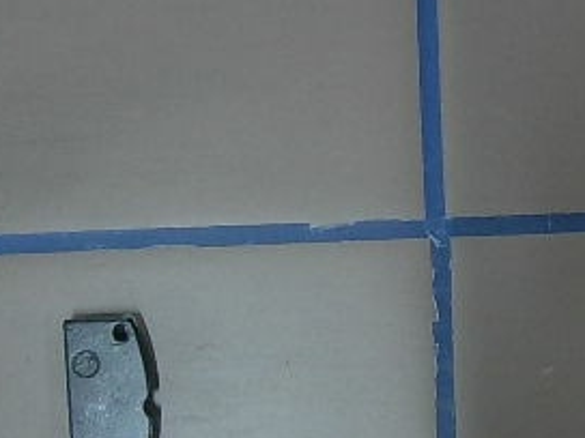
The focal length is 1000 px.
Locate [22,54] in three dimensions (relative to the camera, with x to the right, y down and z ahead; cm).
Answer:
(-13.0, -7.9, 51.4)

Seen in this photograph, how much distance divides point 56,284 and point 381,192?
169 mm

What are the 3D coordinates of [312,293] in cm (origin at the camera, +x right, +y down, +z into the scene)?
(1.0, 3.7, 49.8)

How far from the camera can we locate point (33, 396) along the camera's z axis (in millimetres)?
515

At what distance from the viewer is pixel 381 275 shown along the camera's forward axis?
0.494 m

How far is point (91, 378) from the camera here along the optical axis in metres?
0.502

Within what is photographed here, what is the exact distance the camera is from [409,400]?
493 millimetres

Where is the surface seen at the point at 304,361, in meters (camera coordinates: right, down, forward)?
(0.006, 0.072, 0.499)

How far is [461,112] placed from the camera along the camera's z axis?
19.24 inches

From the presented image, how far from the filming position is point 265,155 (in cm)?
50.0

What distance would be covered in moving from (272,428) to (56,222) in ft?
0.486

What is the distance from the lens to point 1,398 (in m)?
0.517

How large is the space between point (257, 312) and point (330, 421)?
0.066 m

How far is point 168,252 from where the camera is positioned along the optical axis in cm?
50.6

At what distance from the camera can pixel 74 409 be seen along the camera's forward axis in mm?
503

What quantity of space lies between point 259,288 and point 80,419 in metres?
0.110

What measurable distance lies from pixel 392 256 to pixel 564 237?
3.38 inches

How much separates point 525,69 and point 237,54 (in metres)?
0.140
